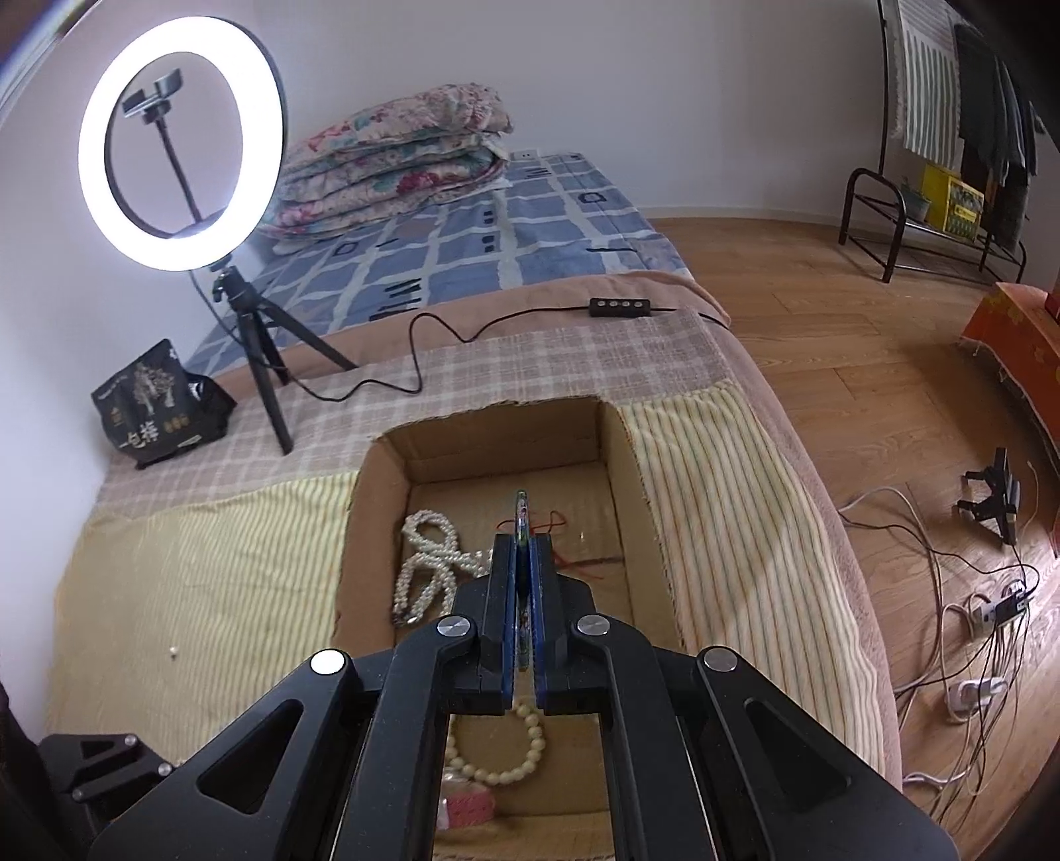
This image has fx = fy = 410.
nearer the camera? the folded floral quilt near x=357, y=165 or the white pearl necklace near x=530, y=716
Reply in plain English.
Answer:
Going with the white pearl necklace.
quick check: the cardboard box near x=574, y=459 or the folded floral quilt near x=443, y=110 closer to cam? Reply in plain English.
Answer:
Closer: the cardboard box
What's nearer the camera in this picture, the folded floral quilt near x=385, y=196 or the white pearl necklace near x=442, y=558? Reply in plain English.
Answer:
Closer: the white pearl necklace
